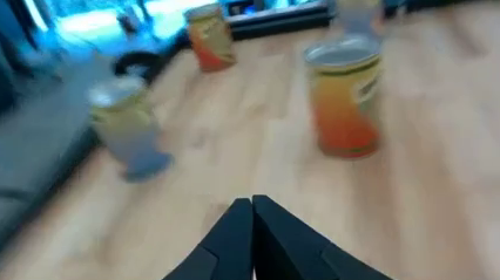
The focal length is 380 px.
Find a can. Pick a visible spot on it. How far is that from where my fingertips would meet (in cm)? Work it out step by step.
Where the fingertips would meet: pixel (249, 212), depth ≈ 11.0 cm
Can: pixel (344, 60), depth ≈ 31.8 cm
Forward = object depth − fingertip depth = 31.8 − 11.0 = 20.8 cm
Right of the fingertips ≈ 9.9 cm
Down from the fingertips ≈ -9.1 cm
Distance = √(forward² + right² + down²) = √(20.8² + 9.9² + (-9.1)²) = 24.8 cm
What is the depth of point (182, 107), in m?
0.551
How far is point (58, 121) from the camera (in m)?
2.788
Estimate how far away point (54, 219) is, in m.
0.399
